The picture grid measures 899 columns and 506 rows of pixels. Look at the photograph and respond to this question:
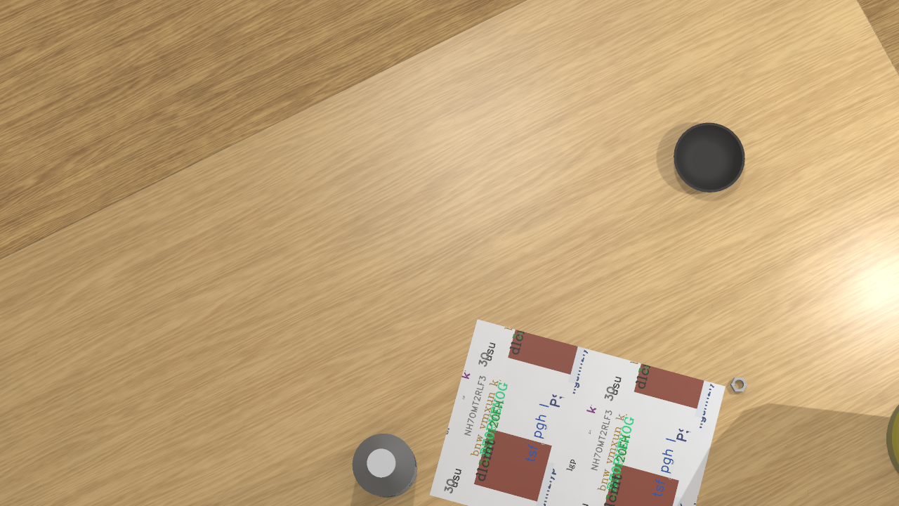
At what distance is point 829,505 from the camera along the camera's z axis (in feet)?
6.685

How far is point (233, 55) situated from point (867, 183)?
119.3cm

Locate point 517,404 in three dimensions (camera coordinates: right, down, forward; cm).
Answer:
(7.9, 17.5, 205.7)

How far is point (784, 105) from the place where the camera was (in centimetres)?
210.8

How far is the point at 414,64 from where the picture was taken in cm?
211.9

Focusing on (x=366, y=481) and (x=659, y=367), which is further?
(x=659, y=367)

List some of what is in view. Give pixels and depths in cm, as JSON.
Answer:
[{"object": "nut", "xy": [743, 384], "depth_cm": 205.3}, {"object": "bottle", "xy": [384, 465], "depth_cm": 187.2}]

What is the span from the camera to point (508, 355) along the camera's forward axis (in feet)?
6.777

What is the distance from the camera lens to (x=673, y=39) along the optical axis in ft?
6.960

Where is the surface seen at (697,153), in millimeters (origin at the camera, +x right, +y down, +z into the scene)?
(292, -117, 2096)

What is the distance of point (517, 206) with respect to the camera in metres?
2.092

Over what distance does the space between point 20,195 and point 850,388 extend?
4.704 feet

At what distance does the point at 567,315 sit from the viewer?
2.073 metres

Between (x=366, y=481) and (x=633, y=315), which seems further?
(x=633, y=315)

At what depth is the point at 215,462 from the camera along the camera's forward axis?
205.0 cm

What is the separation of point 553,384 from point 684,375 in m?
0.152

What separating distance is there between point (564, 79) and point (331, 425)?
1.614ft
